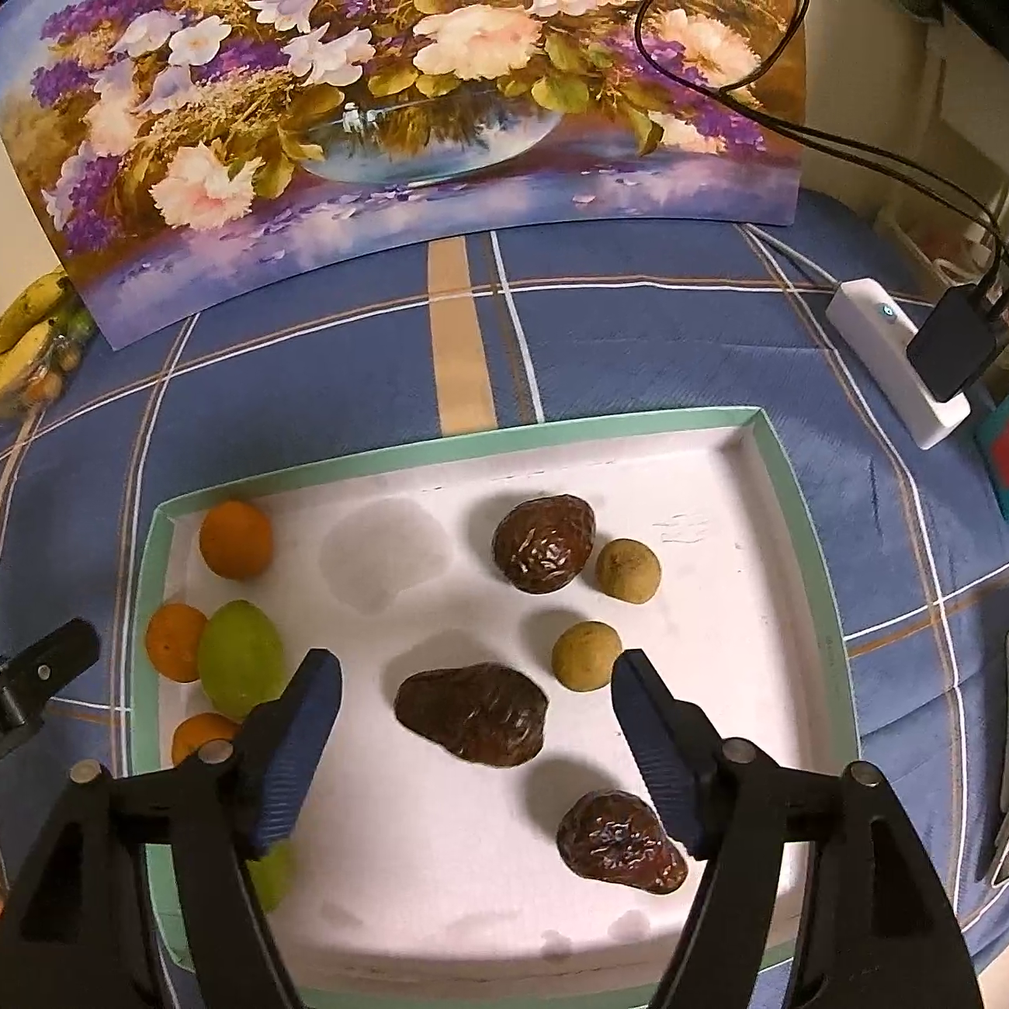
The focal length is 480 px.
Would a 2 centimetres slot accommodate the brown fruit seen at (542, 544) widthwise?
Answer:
nope
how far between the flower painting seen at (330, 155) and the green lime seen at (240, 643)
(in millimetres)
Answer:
They're about 296 millimetres apart.
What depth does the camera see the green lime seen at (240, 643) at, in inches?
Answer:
About 6.6 inches.
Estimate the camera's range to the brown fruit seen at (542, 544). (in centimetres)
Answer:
That's 17.1 centimetres.
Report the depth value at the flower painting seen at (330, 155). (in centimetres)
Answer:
It's about 22.9 centimetres away.
